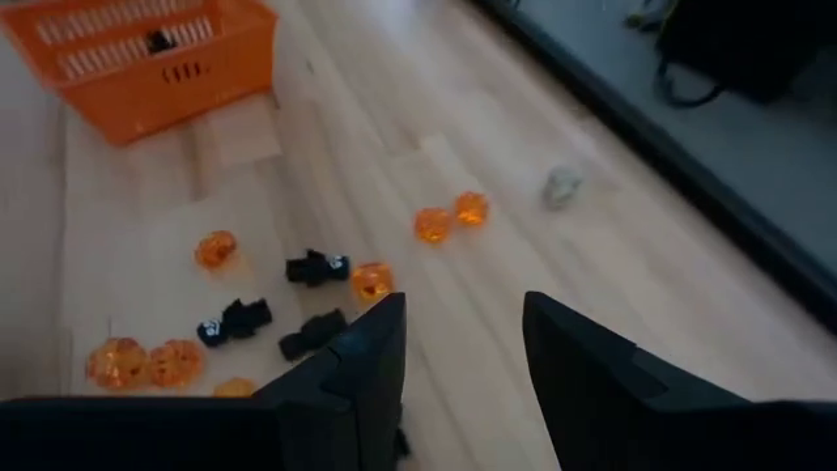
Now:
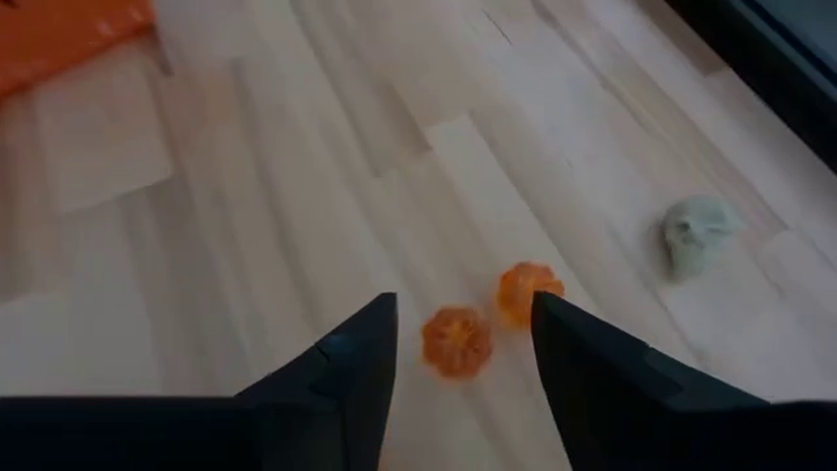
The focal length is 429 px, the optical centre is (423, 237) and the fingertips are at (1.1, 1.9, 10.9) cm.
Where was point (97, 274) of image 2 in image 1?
[244, 193]
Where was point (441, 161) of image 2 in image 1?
[427, 153]
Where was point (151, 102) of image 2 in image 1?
[270, 120]
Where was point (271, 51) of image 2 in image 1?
[334, 100]
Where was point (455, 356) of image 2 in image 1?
[431, 231]
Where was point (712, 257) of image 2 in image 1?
[576, 202]
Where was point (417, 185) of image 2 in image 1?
[414, 162]
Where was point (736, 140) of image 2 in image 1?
[595, 150]
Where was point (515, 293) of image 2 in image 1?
[466, 206]
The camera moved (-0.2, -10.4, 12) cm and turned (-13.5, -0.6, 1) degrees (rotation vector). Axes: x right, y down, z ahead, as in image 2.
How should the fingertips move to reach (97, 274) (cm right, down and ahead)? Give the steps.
Match in image 1: (244, 193)
Lens distortion: small
Without the rotation = (244, 193) rotated by (13.5, 0.6, -1) degrees = (238, 90)
Parallax in y = 90 − 274 = -184 px
Pixels from centre = 90 − 237 = -147 px
Depth = (focal length × move down − pixels from centre × move ahead) ÷ parallax = (429 × (-10.4) − (-147) × 12) ÷ (-184) = (-4461.6 − (-1764)) ÷ (-184) = -2697.6 ÷ (-184) = 14.7 cm
Right of the camera ≈ -11.4 cm
Down from the camera ≈ 1.3 cm
Offset = (right, down, depth) − fingertips = (-11.4, 1.3, 14.7) − (1.1, 1.9, 10.9) = (-12.5, -0.6, 3.8) cm
Between the fingers? no
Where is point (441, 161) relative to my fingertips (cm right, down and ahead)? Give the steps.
Match in image 1: (427, 153)
Lens distortion: small
Without the rotation = (427, 153) rotated by (13.5, 0.6, -1) degrees = (429, 41)
Parallax in y = 41 − 161 = -120 px
Pixels from centre = 41 − 237 = -196 px
Depth = (focal length × move down − pixels from centre × move ahead) ÷ parallax = (429 × (-10.4) − (-196) × 12) ÷ (-120) = (-4461.6 − (-2352)) ÷ (-120) = -2109.6 ÷ (-120) = 17.6 cm
Right of the camera = (x − centre x) × depth ÷ focal length = (441 − 423) × 17.6 ÷ 429 = 0.7 cm
Down from the camera = (y − centre y) × depth ÷ focal length = (161 − 237) × 17.6 ÷ 429 = -3.1 cm
Offset = (right, down, depth) − fingertips = (0.7, -3.1, 17.6) − (1.1, 1.9, 10.9) = (-0.4, -5.0, 6.7) cm
Between the fingers? no
